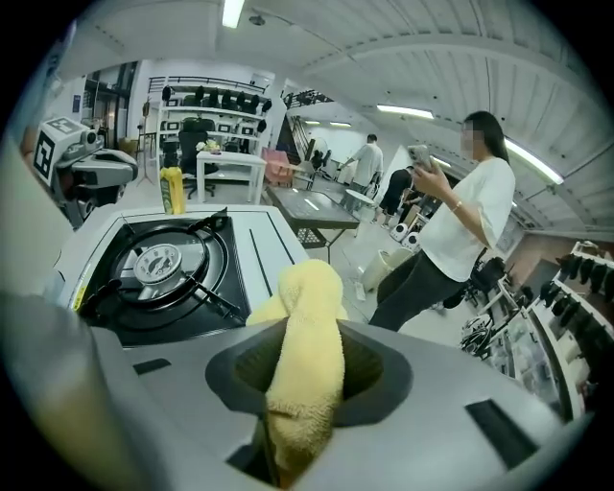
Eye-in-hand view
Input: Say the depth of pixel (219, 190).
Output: 2.41 m
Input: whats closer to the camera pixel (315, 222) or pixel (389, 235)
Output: pixel (315, 222)
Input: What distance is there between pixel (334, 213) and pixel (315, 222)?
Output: 0.29 m
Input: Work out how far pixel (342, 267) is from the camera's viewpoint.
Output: 1.73 m
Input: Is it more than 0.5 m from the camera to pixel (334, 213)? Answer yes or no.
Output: yes
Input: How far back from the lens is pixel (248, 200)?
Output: 2.36 m
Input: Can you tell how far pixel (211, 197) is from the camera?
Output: 2.13 m
